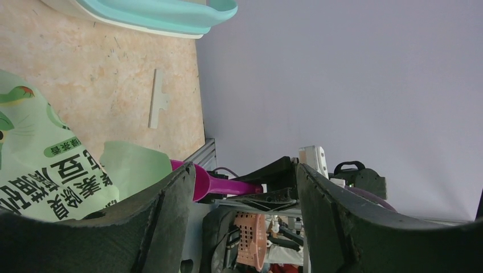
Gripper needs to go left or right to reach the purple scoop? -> Confirmed: left.
